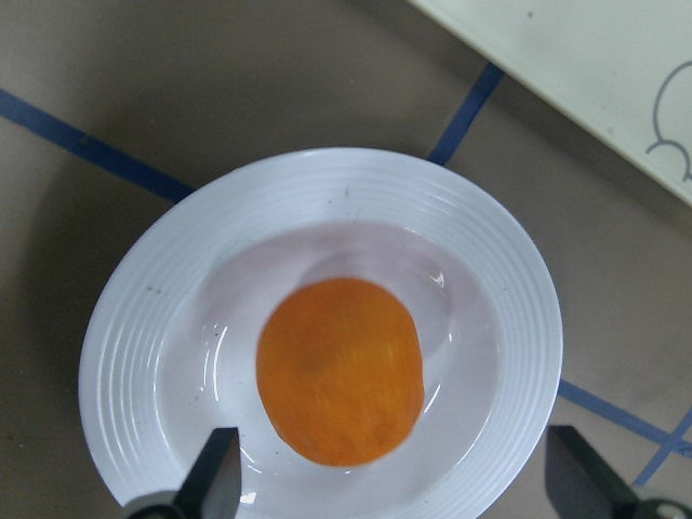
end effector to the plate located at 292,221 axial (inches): 2.4
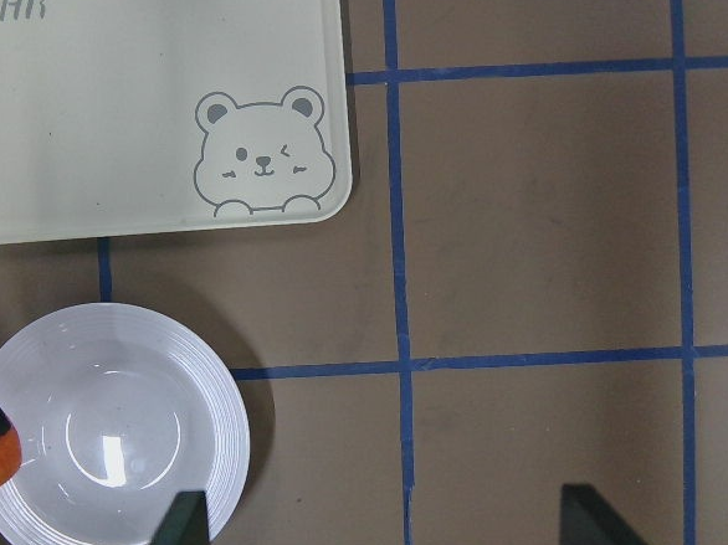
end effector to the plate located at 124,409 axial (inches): 12.3
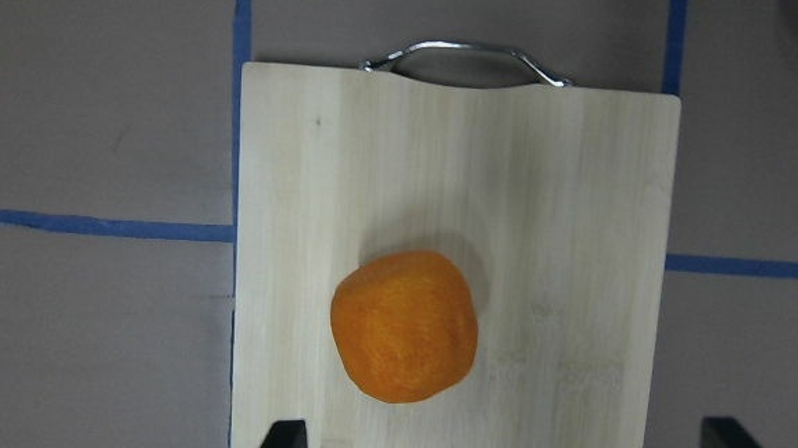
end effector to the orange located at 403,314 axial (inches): 4.5
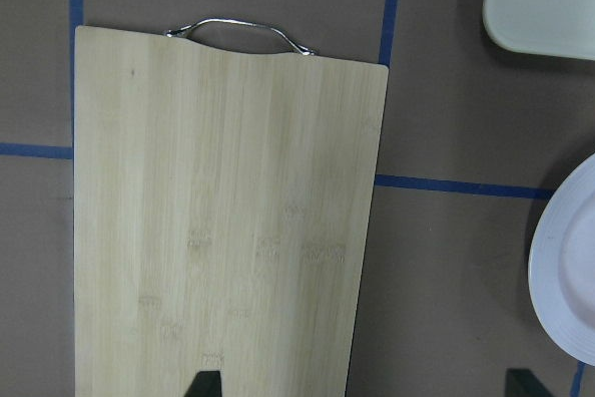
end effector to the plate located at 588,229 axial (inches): 10.1
